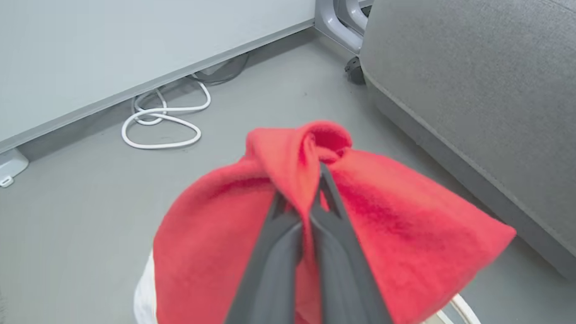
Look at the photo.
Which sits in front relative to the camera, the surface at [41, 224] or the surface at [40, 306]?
the surface at [40, 306]
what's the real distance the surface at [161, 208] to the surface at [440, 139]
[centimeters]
~46.0cm
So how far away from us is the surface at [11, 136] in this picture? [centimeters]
~51.5cm
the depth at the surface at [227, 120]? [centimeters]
~63.3cm
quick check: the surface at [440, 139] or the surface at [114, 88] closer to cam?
the surface at [440, 139]
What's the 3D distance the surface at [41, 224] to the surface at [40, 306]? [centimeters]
~13.2cm
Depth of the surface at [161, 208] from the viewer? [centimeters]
~52.4cm
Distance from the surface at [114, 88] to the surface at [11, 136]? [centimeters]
~17.2cm
